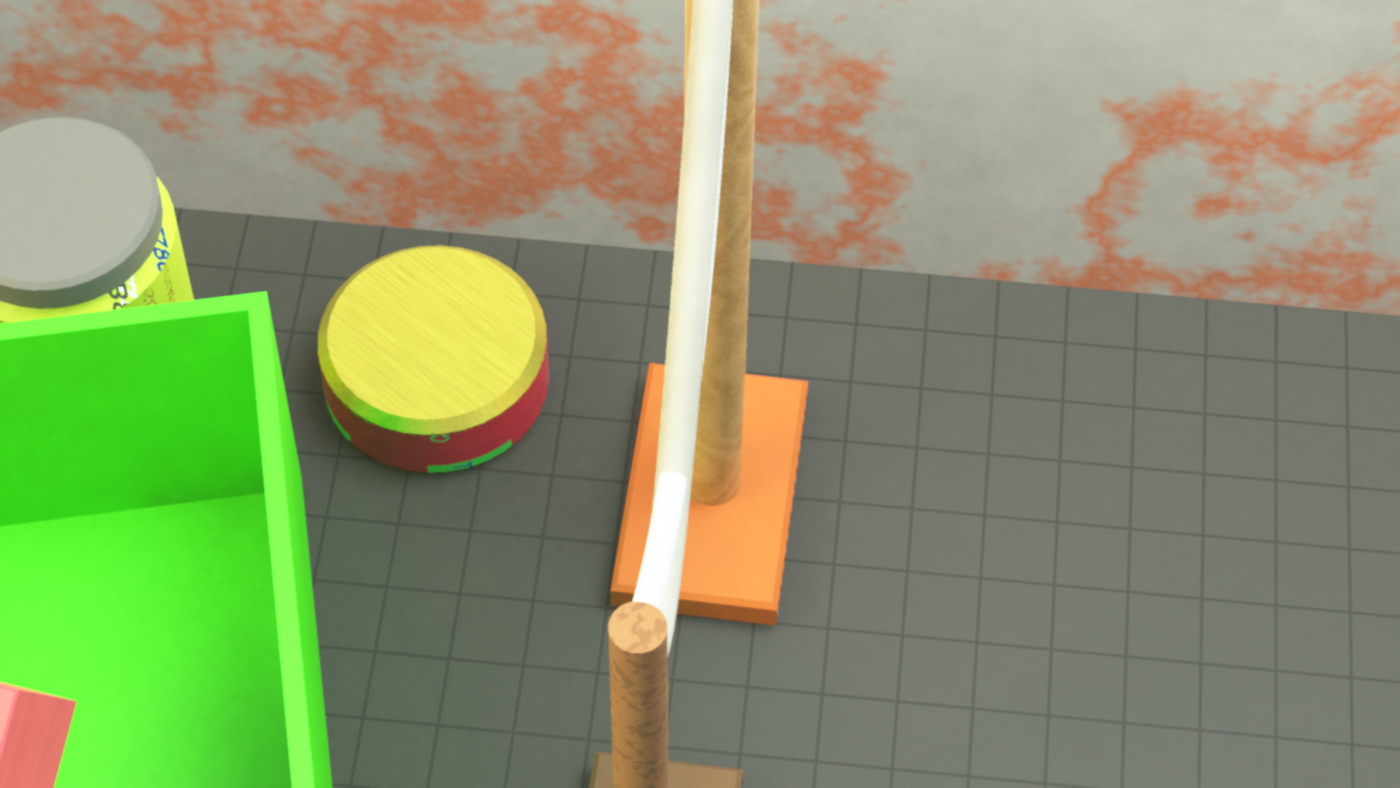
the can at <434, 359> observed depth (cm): 114.1
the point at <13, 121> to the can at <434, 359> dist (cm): 61.7
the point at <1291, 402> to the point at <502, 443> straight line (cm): 29.9
